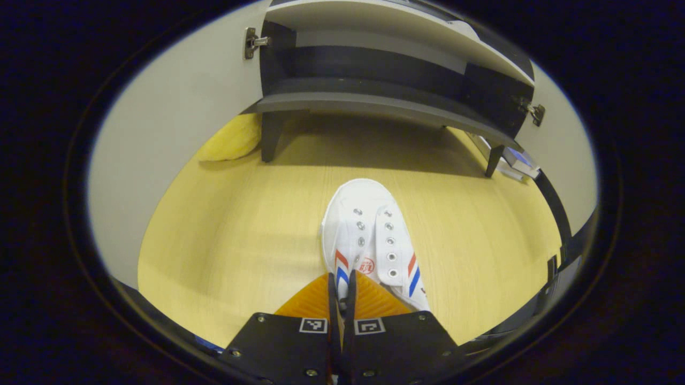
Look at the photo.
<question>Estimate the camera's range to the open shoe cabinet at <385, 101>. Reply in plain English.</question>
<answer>In this image, the depth of the open shoe cabinet at <385, 101> is roughly 184 mm.</answer>
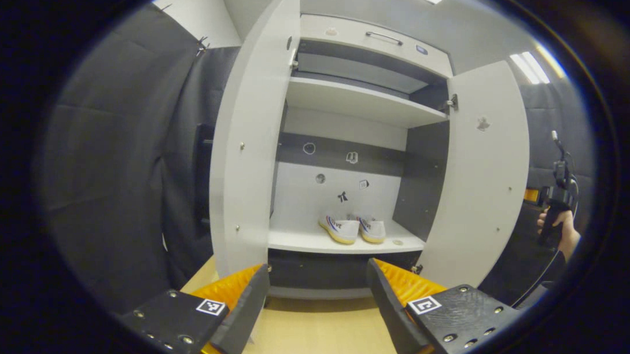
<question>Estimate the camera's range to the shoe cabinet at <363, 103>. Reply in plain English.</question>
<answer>In this image, the depth of the shoe cabinet at <363, 103> is roughly 522 mm.</answer>
